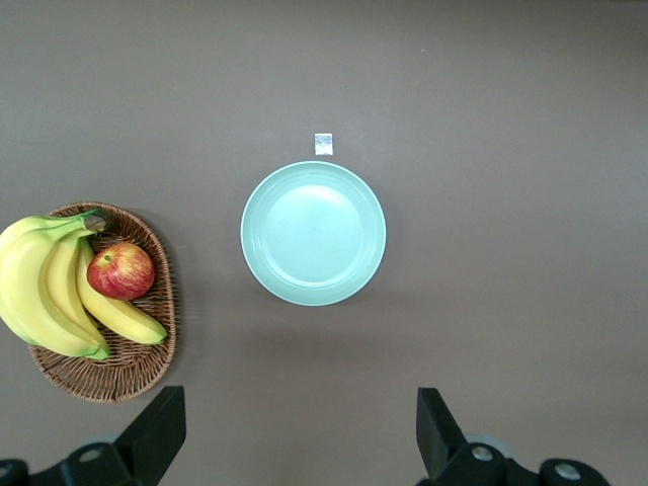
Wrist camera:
Check the wrist cam and decide if the hand goes up or down to aim at the small pale tag at (x=322, y=144). Answer: up
With 1000 mm more along my pointing direction, would I still be short of the small pale tag at (x=322, y=144)? True or false? Answer: false
